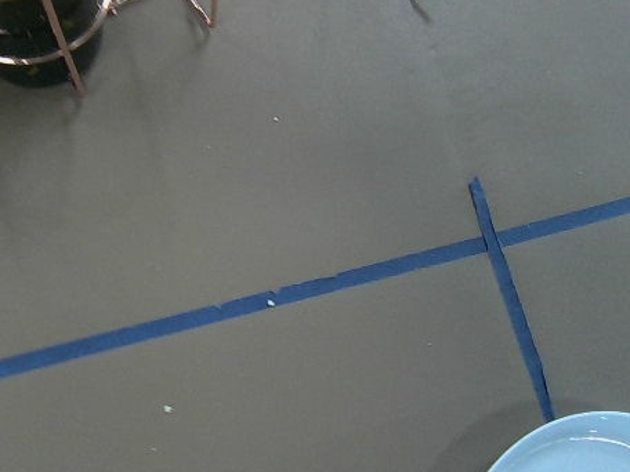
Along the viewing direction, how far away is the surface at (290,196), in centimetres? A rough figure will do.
Roughly 40 centimetres
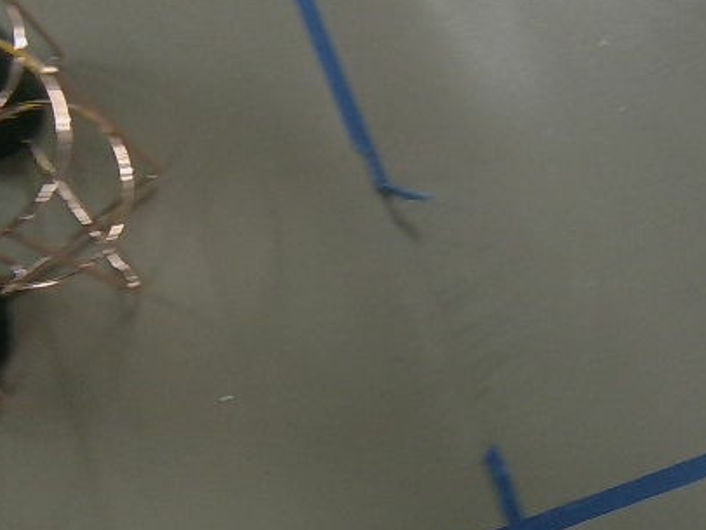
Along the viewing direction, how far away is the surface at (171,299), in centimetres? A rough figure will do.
Roughly 40 centimetres
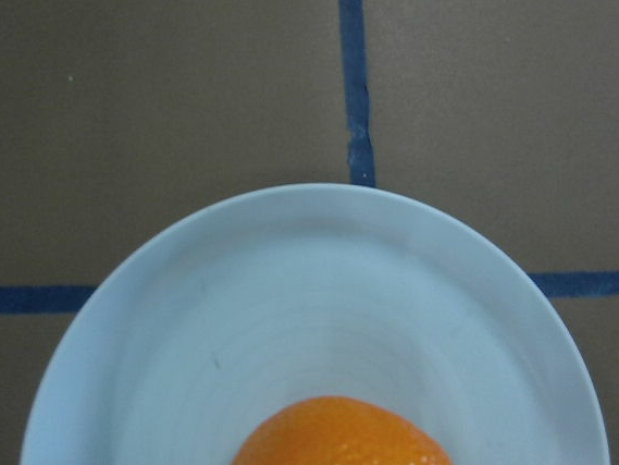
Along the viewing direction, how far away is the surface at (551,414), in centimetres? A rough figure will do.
Roughly 18 centimetres
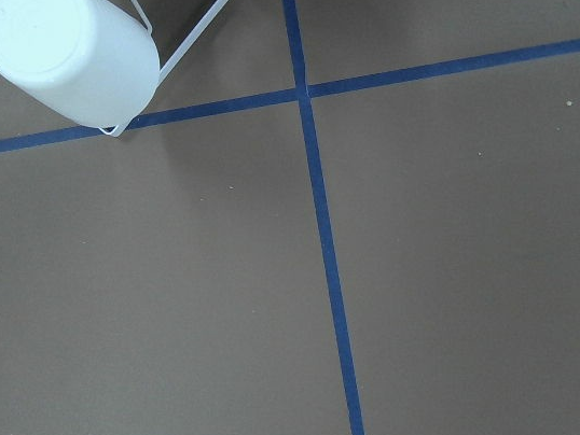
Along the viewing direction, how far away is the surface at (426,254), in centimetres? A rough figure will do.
Roughly 39 centimetres
